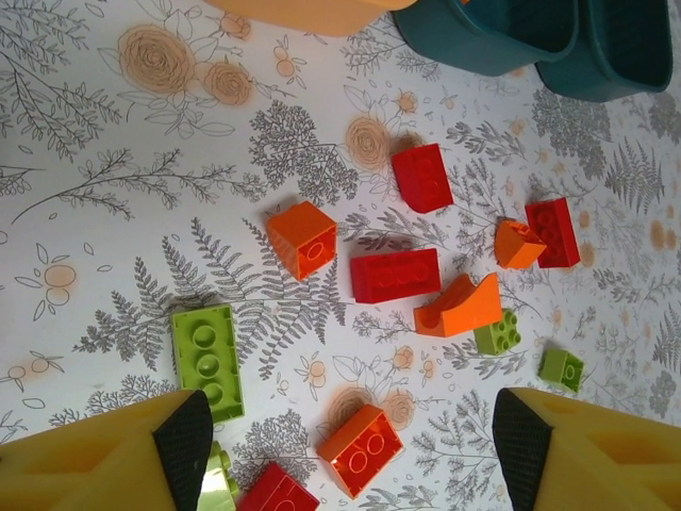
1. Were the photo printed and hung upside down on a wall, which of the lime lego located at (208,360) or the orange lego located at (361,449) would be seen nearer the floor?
the lime lego
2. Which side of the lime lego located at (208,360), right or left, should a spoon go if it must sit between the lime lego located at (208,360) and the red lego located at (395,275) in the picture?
right
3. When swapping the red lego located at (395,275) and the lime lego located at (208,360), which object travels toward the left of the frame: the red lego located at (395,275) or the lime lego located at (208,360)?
the red lego
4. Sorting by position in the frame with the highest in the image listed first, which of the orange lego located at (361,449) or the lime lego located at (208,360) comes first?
the lime lego
